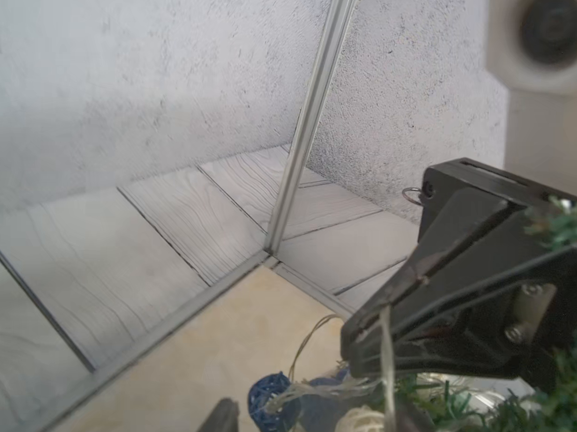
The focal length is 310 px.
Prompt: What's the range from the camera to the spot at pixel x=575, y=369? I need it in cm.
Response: About 8.6 cm

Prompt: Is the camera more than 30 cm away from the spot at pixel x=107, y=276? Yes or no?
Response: Yes

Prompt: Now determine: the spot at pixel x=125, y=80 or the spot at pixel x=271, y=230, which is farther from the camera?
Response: The spot at pixel x=271, y=230

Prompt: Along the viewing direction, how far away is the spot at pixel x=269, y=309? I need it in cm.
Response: About 61.4 cm

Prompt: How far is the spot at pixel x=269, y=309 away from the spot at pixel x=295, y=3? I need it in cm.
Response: About 49.3 cm

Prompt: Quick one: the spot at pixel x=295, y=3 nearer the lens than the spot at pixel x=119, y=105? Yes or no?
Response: No

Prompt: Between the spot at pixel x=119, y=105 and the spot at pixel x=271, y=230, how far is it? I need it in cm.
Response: About 45.8 cm

